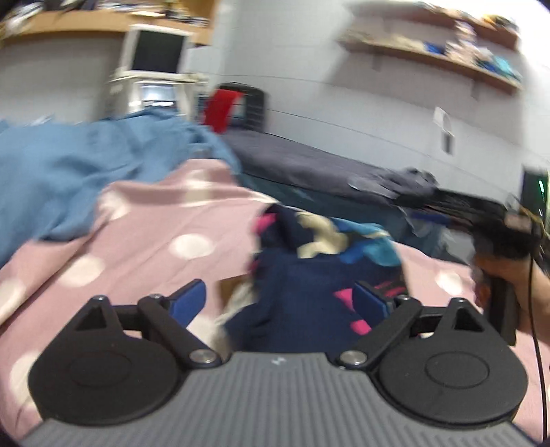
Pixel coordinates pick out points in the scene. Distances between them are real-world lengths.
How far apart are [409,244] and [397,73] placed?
1.137 metres

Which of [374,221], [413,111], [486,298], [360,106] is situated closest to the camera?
[486,298]

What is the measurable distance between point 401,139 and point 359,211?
80.3cm

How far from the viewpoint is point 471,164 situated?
1153 millimetres

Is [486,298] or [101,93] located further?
[101,93]

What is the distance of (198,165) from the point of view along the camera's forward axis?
25.90 inches

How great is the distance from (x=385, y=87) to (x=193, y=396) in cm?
176.7

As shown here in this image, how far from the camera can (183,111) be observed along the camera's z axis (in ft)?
3.540

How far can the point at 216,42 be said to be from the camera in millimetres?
2061

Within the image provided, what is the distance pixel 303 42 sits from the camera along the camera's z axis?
65.57 inches

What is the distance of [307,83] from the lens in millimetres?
1736

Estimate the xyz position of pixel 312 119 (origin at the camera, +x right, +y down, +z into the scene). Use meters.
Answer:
(0.264, -0.757, 1.782)

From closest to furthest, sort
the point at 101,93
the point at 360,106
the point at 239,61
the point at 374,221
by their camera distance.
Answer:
the point at 374,221 < the point at 101,93 < the point at 360,106 < the point at 239,61

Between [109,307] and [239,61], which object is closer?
[109,307]

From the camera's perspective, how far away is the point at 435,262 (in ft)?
1.696

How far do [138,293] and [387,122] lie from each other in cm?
162.8

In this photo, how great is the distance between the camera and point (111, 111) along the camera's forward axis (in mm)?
960

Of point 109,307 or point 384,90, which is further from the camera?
point 384,90

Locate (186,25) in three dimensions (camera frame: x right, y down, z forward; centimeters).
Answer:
(-49.8, -107.6, 103.7)

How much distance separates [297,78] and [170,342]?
2.074m

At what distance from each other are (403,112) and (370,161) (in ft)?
1.310

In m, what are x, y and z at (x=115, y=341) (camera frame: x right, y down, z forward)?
(-0.047, 0.035, 0.057)

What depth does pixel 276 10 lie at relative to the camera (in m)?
1.721
